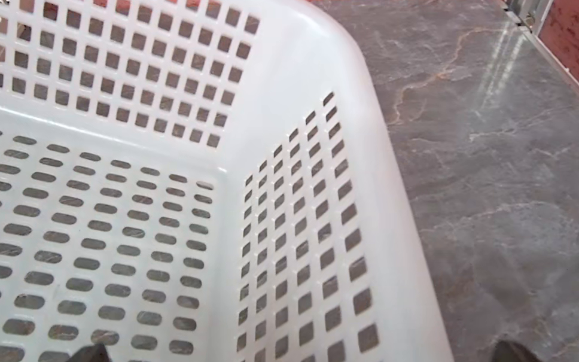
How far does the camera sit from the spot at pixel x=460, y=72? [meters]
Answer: 0.321 metres
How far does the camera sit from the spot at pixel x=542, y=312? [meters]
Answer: 0.202 metres
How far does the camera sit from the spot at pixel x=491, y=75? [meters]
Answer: 0.319 metres
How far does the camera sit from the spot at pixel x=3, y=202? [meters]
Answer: 0.176 metres
